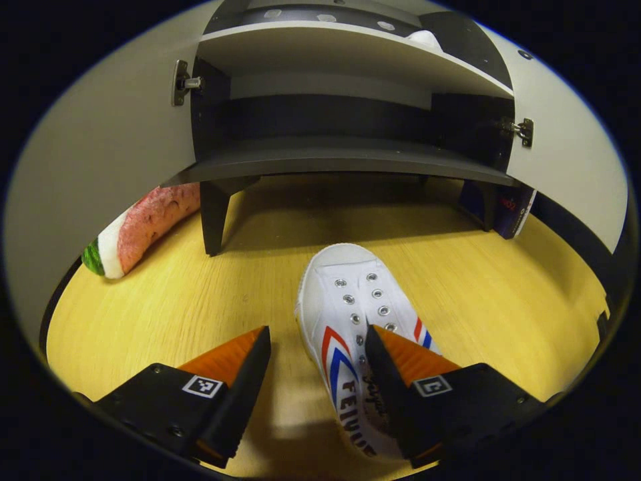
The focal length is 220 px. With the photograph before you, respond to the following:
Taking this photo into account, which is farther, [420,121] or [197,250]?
[420,121]

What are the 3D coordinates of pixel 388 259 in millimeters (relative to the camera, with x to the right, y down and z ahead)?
(83, 26, 251)

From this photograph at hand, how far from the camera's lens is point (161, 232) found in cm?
25.7

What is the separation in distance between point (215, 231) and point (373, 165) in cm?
19.9

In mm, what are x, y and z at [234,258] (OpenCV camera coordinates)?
(-107, 25, 248)

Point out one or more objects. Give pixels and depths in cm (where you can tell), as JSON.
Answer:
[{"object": "dark blue box", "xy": [508, 208]}, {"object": "watermelon-slice plush", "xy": [141, 230], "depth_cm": 21.4}, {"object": "white canvas shoe", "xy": [351, 294]}, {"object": "shoe cabinet", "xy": [330, 156], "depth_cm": 19.0}]

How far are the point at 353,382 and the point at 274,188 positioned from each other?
15.82 inches

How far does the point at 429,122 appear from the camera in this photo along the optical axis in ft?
1.272

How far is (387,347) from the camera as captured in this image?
0.110 m

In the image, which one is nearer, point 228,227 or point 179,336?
point 179,336

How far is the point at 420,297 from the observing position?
0.660 ft

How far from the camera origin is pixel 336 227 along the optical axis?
30.6cm

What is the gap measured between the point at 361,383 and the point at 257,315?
0.118 meters

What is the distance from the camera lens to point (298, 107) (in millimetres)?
339

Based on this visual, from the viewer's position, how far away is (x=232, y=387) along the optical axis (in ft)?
0.231

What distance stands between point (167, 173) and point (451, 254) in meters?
0.337

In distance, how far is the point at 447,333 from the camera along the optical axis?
0.528ft

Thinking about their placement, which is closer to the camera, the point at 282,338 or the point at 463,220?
the point at 282,338
